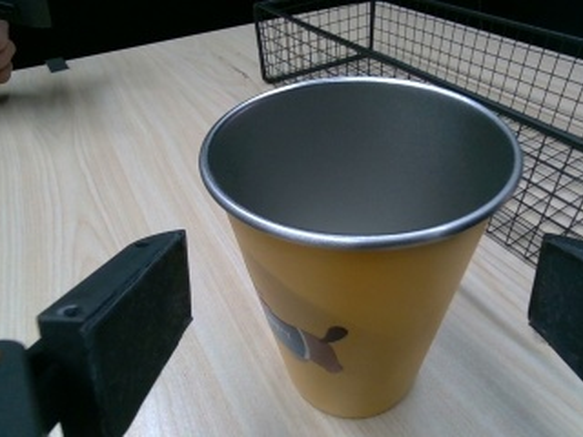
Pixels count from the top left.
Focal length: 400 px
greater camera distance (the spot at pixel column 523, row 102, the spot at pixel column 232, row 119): The spot at pixel column 523, row 102.
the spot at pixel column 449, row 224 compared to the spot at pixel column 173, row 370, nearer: The spot at pixel column 449, row 224.
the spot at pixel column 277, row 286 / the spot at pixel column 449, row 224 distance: 4.7 cm.
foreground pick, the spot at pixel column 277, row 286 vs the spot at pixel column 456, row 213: The spot at pixel column 277, row 286.
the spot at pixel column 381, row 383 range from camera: 13.5 cm.
